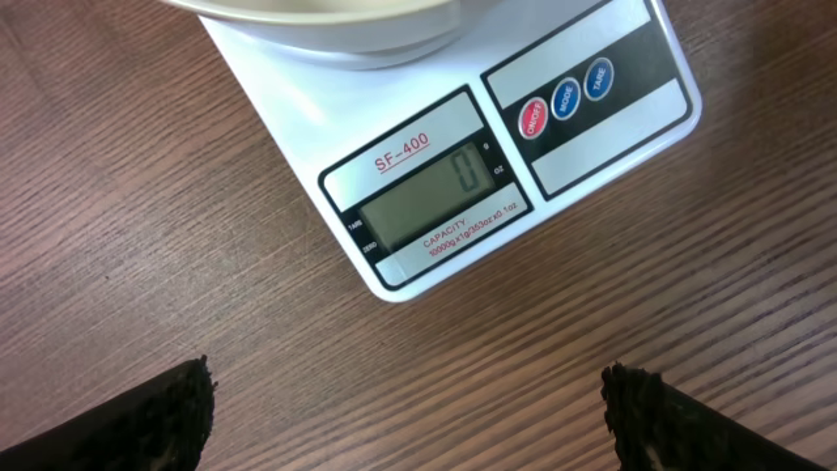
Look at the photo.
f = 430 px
| the display measured width (cm) | 1.9 |
| the display size along longest axis (cm) | 5.0 |
| Euclidean the display near 454,181–the scale near 446,145 (cm) | 1.4 |
